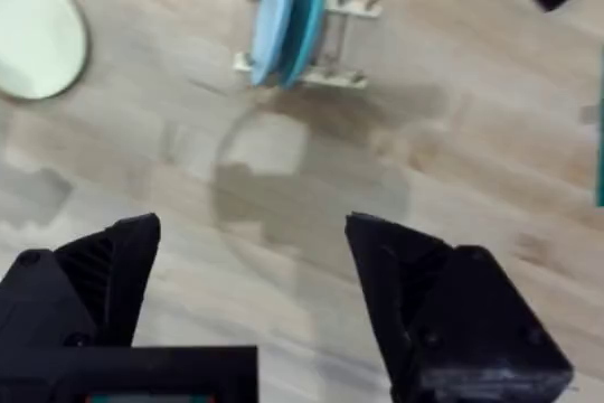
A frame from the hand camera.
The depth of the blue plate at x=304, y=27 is 29.1 cm.
